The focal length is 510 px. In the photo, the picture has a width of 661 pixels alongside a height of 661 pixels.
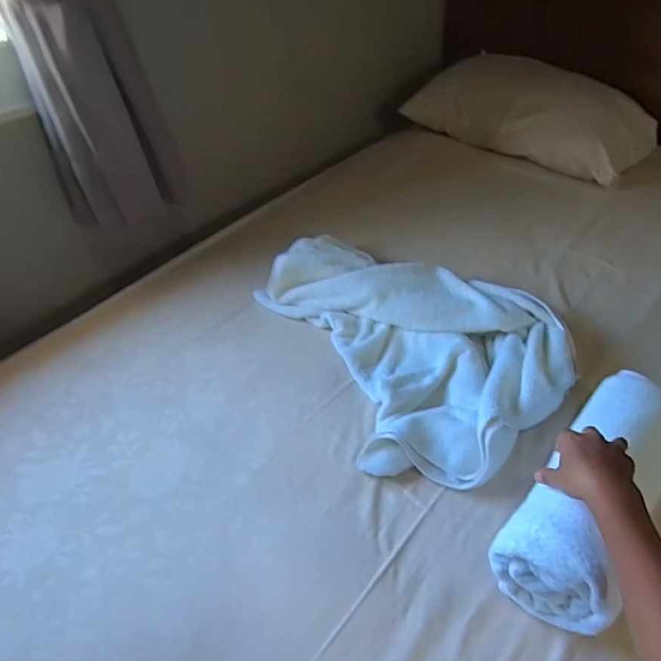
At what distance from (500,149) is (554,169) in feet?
0.54

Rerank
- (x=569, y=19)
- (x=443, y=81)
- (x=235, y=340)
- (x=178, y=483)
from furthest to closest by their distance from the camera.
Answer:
(x=569, y=19) → (x=443, y=81) → (x=235, y=340) → (x=178, y=483)

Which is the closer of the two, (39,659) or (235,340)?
(39,659)

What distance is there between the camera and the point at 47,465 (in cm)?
71.8

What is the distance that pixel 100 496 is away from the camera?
0.68 m

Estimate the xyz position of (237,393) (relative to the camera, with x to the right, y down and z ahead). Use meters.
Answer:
(-0.138, 0.102, 0.794)

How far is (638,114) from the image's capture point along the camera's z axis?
129.0cm

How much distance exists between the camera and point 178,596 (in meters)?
0.57

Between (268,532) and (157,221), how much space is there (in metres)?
0.69

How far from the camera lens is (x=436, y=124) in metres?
1.50

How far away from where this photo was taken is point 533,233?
109.4 cm

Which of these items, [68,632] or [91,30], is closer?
[68,632]

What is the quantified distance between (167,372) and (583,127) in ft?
3.57

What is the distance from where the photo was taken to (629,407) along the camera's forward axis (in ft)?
1.95

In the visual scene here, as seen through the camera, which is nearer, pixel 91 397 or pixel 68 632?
pixel 68 632

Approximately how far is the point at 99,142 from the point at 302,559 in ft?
2.47

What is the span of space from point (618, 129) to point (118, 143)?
3.716 ft

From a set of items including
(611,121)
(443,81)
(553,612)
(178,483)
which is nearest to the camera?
(553,612)

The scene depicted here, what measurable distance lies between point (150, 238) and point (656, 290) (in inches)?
39.25

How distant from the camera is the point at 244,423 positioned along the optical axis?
29.57 inches

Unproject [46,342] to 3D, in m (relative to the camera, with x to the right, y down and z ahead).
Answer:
(-0.487, 0.031, 0.957)

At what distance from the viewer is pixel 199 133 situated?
122.5 centimetres

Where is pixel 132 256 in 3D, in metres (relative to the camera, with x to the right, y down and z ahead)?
(-0.408, -0.142, 1.164)
